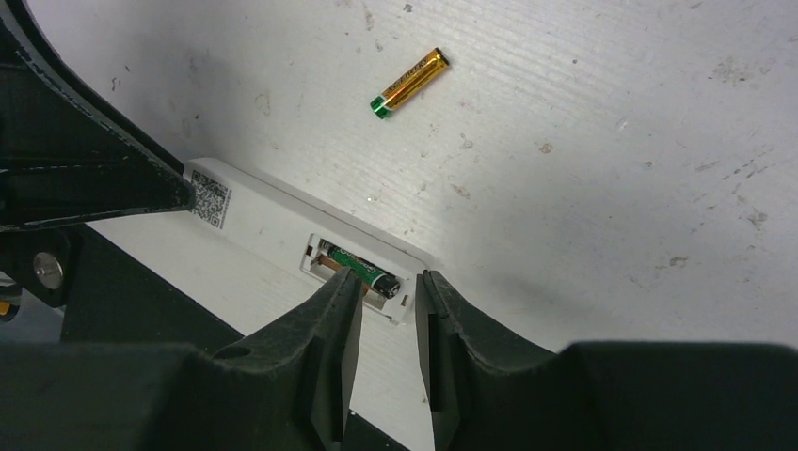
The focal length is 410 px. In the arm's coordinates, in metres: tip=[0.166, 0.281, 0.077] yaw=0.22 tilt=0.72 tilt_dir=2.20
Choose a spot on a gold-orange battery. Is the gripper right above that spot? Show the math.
Gold-orange battery: at (433, 65)
Going straight down, the gripper lands at: (434, 231)
Error right in the picture: about 0.000 m
Error up in the picture: about 0.082 m
Picture right, in the arm's axes = (cos(yaw), sin(yaw)) = (cos(0.22), sin(0.22)) = (0.976, 0.218)
Picture up, in the arm's axes = (-sin(yaw), cos(yaw)) = (-0.218, 0.976)
Move = error right * picture right + error up * picture up = 0.000 * (0.976, 0.218) + 0.082 * (-0.218, 0.976) = (-0.018, 0.080) m
Goal = tip + move = (0.166, 0.281) + (-0.018, 0.080) = (0.148, 0.361) m
Length of the move = sqrt((-0.018)^2 + 0.080^2) = 0.082 m
Lined up (within 0.02 m)? 0.082 >= 0.02, so no
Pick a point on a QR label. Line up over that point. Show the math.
QR label: at (215, 193)
Going straight down, the gripper lands at: (434, 231)
Error right in the picture: about -0.121 m
Error up in the picture: about 0.018 m
Picture right, in the arm's axes = (cos(yaw), sin(yaw)) = (cos(0.22), sin(0.22)) = (0.976, 0.218)
Picture up, in the arm's axes = (-sin(yaw), cos(yaw)) = (-0.218, 0.976)
Move = error right * picture right + error up * picture up = -0.121 * (0.976, 0.218) + 0.018 * (-0.218, 0.976) = (-0.122, -0.009) m
Goal = tip + move = (0.166, 0.281) + (-0.122, -0.009) = (0.044, 0.272) m
Length of the move = sqrt((-0.122)^2 + (-0.009)^2) = 0.122 m
Lined up already (within 0.02 m)? 0.122 >= 0.02, so no
